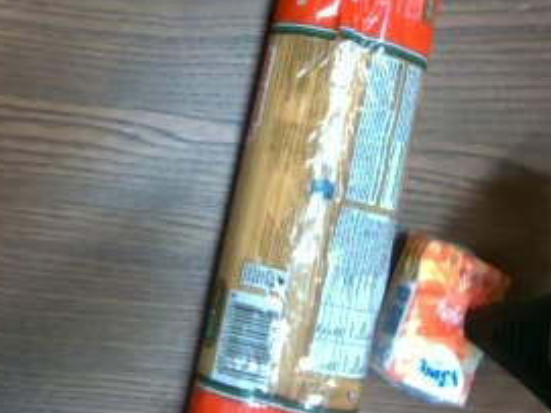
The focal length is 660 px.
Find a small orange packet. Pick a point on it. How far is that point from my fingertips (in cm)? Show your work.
Where the fingertips would meet: at (197, 354), depth ≈ 9.5 cm
Small orange packet: at (446, 281), depth ≈ 33.2 cm
Ahead = object depth − fingertip depth = 33.2 − 9.5 = 23.7 cm
Right of the fingertips ≈ 12.3 cm
Down from the fingertips ≈ 4.7 cm
Straight-line distance = √(ahead² + right² + down²) = √(23.7² + 12.3² + 4.7²) = 27.1 cm
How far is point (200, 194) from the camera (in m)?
0.349
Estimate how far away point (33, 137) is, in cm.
34.1
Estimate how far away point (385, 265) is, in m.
0.330
